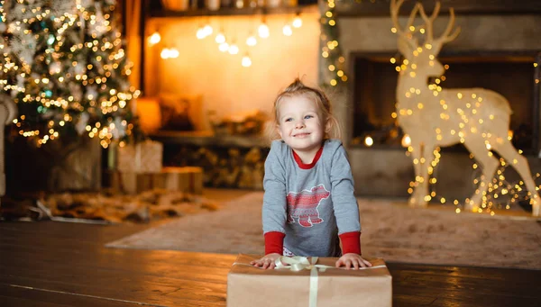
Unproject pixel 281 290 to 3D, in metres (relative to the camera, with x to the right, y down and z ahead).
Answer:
(0.02, 0.30, 1.41)

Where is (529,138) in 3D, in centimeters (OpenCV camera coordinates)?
(193, -11, 475)

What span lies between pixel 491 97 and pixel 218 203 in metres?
2.07

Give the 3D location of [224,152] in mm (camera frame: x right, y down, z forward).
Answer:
(-449, -9, 6148)

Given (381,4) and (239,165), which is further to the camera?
(239,165)

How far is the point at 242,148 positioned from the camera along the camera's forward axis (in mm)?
6105

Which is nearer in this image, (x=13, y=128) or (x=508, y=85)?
(x=13, y=128)

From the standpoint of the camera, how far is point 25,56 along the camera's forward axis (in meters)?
3.80

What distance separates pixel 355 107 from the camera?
5.12 metres

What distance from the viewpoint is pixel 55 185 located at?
16.1 feet

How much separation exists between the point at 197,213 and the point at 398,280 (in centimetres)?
198

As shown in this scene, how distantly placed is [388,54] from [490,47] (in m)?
0.76

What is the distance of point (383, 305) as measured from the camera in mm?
1388

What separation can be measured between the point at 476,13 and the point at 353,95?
3.62ft

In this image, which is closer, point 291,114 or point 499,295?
point 291,114

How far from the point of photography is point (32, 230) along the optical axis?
132 inches

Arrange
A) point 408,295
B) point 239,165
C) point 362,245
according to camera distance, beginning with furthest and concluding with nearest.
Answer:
point 239,165, point 362,245, point 408,295

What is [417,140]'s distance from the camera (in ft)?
14.6

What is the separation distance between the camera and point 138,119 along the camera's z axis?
482cm

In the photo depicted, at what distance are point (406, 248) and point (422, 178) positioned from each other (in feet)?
5.31

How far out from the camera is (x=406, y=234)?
11.0 ft

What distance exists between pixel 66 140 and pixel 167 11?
78.2 inches

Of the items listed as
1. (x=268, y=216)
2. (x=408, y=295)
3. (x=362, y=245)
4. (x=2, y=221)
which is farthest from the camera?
(x=2, y=221)
